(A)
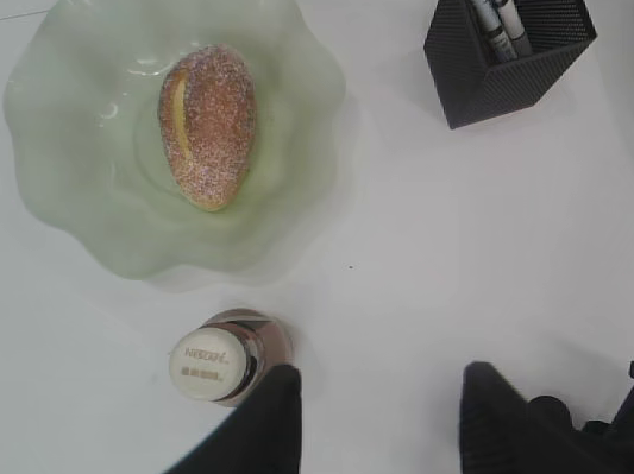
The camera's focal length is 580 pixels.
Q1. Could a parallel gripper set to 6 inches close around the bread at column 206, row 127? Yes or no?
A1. yes

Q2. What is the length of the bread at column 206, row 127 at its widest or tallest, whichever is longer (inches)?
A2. The real-world length of the bread at column 206, row 127 comes to approximately 4.4 inches.

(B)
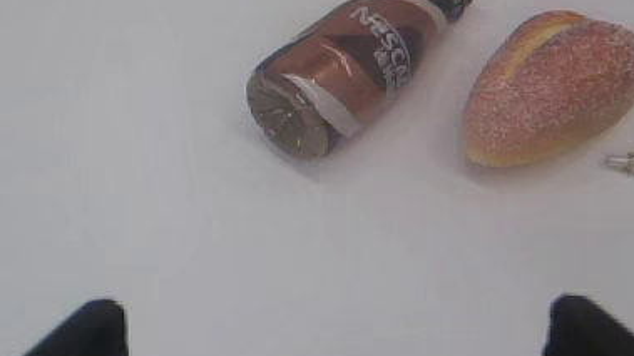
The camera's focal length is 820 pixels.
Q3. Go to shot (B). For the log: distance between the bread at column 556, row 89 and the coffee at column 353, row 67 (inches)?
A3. A straight line from the bread at column 556, row 89 to the coffee at column 353, row 67 would be 3.9 inches long.

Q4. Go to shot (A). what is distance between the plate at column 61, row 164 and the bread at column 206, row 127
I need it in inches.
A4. In the real scene, the plate at column 61, row 164 and the bread at column 206, row 127 are separated by 4.1 inches, point to point.

